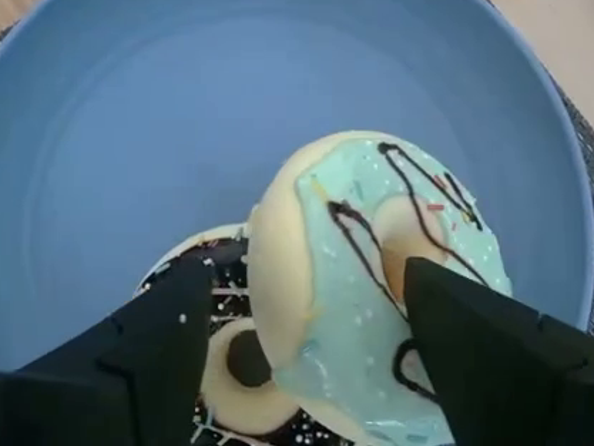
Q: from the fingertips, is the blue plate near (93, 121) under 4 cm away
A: no
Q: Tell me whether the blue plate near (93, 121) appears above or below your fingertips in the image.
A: above
